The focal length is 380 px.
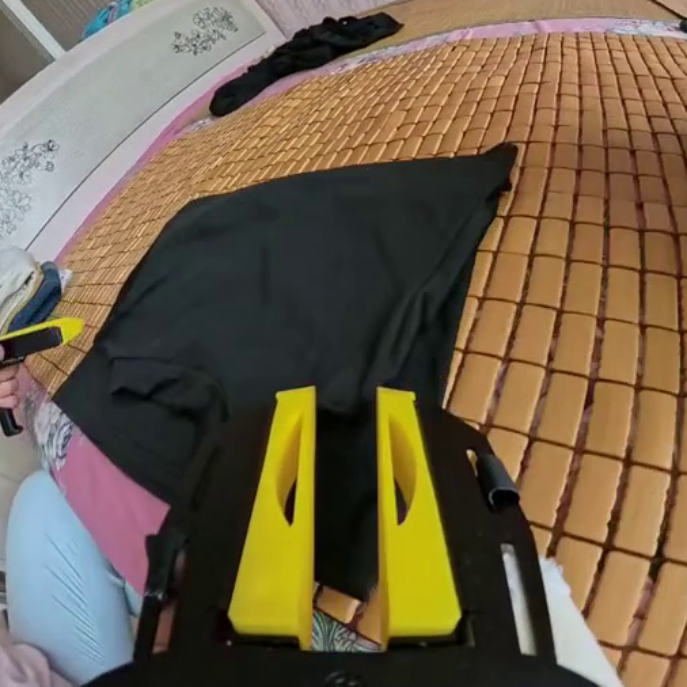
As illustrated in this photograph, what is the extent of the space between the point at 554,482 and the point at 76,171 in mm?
1695

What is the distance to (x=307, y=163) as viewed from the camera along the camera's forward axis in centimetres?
57.6

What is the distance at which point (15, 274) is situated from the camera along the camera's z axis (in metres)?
0.741

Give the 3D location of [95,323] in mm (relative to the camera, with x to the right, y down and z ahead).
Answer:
(-430, -44, 589)

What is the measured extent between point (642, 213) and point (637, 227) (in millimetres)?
22

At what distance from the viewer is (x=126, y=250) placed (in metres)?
0.741

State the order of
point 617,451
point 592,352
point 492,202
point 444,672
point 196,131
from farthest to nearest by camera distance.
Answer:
point 196,131
point 492,202
point 592,352
point 617,451
point 444,672

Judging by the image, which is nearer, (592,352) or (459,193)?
(592,352)

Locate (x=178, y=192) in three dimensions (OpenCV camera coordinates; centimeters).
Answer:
(-36.9, -34.9, 79.4)

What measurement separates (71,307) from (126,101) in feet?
3.673

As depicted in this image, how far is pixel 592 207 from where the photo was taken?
0.916ft

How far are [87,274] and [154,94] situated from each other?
109.0 centimetres

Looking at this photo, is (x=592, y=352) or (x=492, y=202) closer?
(x=592, y=352)

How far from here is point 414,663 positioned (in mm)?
42

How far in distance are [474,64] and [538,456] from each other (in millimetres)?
680

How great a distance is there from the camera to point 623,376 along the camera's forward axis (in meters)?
0.196

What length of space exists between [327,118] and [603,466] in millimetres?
703

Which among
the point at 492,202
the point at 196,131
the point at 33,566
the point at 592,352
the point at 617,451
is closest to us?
the point at 617,451

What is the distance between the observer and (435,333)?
10.54 inches

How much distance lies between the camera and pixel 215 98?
46.59 inches

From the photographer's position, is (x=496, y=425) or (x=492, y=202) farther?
(x=492, y=202)

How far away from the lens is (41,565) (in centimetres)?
42.6

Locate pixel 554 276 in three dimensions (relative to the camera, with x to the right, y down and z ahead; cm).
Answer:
(15.4, -5.2, 25.6)
